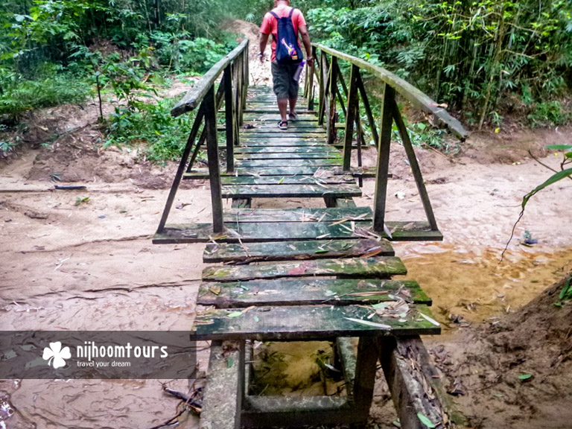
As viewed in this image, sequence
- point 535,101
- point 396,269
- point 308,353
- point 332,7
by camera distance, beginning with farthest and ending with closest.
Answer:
point 332,7 > point 535,101 > point 308,353 > point 396,269

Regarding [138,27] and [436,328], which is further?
[138,27]

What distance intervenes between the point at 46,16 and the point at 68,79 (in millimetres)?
2378

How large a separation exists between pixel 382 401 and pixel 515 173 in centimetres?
517

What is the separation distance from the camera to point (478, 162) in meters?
7.11

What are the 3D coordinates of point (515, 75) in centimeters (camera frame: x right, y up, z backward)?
(436, 264, -764)

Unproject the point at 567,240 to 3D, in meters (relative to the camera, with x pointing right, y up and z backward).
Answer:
(3.36, -0.31, -4.80)

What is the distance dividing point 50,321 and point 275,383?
209 cm

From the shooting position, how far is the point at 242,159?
3.91 meters

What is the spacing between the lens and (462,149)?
7.46 meters

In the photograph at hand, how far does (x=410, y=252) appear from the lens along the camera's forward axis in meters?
4.76

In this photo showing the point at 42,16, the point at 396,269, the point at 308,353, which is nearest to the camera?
the point at 396,269

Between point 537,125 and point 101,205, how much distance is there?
8005mm

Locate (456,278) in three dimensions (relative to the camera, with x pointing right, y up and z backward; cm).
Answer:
(180, -67, -425)

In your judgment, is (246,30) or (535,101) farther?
(246,30)

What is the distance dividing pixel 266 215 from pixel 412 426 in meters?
1.62

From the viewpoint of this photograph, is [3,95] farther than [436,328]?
Yes

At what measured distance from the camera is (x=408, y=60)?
25.0ft

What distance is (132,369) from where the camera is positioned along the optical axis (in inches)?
127

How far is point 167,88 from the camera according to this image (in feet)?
28.5

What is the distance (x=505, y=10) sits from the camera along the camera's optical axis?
21.3ft

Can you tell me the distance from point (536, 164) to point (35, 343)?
768 centimetres

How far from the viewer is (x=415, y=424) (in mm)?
1608
